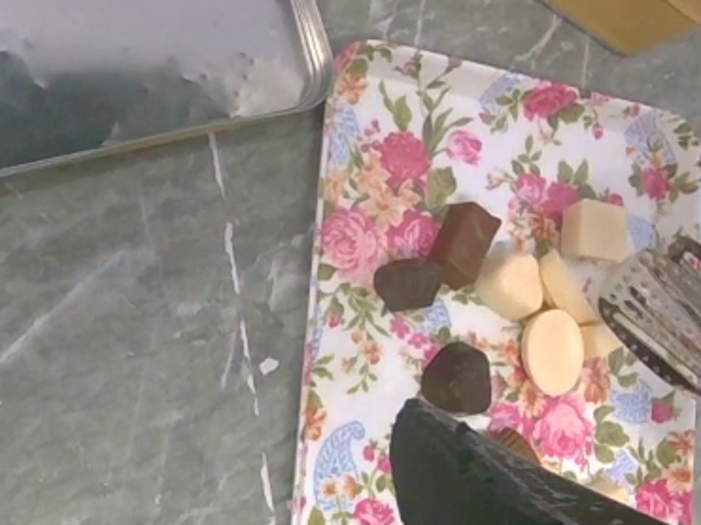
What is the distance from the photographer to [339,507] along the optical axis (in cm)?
35.5

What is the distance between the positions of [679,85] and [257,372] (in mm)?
288

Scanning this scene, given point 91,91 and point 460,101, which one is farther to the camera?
point 460,101

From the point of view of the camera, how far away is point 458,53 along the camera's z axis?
1.368 ft

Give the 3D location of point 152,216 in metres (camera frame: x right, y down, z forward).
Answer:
(-0.082, -0.019, 0.332)

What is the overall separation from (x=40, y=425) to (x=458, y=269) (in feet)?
0.643

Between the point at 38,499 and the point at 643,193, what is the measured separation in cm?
33.7

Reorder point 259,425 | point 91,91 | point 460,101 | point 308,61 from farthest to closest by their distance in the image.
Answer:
point 460,101 → point 308,61 → point 259,425 → point 91,91

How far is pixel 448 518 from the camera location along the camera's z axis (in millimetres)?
120

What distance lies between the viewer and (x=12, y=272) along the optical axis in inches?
11.86

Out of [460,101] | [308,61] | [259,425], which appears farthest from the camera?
[460,101]

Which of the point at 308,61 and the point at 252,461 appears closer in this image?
the point at 252,461

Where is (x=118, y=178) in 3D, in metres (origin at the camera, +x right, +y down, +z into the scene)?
(-0.095, -0.035, 0.327)

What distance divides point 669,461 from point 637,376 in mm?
45

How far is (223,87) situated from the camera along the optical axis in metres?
0.352

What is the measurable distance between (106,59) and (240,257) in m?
0.100

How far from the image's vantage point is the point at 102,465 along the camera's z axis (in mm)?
310

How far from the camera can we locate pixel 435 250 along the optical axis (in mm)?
387

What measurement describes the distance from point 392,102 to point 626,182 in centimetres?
13.9

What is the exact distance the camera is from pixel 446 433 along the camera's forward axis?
12.5 cm

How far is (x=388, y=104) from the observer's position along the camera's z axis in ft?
1.280

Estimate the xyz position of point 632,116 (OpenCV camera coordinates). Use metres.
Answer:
(0.136, -0.072, 0.448)
